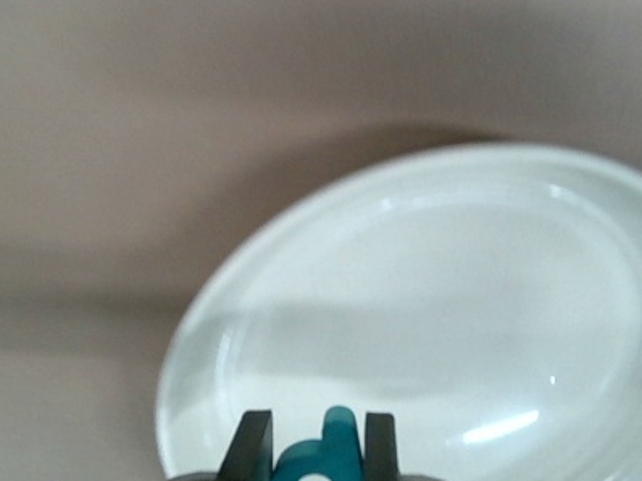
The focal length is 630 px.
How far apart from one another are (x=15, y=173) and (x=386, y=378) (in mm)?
138

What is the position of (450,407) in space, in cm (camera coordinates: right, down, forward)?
(5.0, 6.4, 23.6)

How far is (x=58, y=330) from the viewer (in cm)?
21.2

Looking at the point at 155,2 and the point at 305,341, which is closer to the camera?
the point at 155,2

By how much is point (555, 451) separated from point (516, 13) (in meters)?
0.174

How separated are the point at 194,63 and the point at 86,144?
1.56 inches

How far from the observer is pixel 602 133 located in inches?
7.66

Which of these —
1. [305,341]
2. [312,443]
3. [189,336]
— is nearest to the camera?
[312,443]

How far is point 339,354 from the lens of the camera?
218 mm

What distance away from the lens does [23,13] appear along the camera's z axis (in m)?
0.165

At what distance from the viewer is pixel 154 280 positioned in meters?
0.205

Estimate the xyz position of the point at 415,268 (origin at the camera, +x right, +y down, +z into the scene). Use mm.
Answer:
(31, 9, 205)

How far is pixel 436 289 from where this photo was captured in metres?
0.210

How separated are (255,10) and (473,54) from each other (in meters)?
0.064

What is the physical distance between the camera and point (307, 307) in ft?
0.678

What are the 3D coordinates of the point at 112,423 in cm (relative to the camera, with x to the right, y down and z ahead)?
(-7.5, 6.6, 23.2)

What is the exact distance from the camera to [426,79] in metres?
0.182

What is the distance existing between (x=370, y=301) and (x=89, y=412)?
0.109m

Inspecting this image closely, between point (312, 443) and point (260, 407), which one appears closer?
point (312, 443)

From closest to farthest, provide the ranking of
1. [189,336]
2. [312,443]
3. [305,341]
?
[312,443] → [189,336] → [305,341]

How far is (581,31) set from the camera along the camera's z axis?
17.9 centimetres

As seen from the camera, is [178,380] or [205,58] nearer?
[205,58]

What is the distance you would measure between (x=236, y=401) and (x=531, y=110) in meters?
0.138
